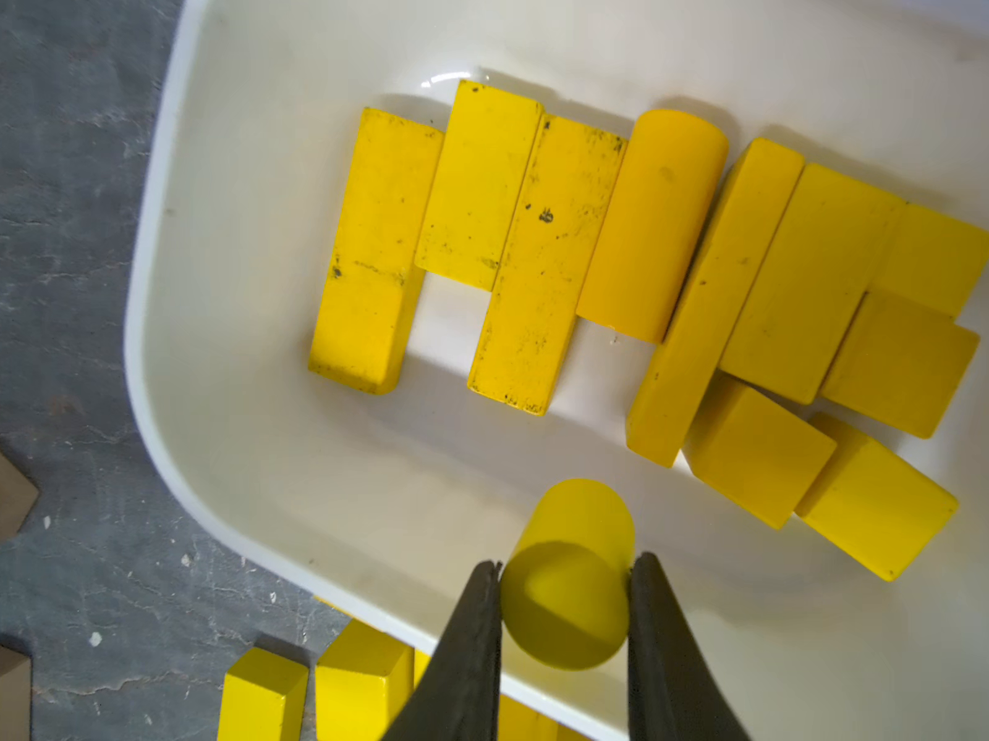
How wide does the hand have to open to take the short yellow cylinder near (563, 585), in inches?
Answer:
Just about 1.0 inches.
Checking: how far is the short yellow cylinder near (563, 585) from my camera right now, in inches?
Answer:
Somewhere near 3.3 inches.
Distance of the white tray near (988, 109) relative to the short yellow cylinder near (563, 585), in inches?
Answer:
Straight line: 5.6 inches.
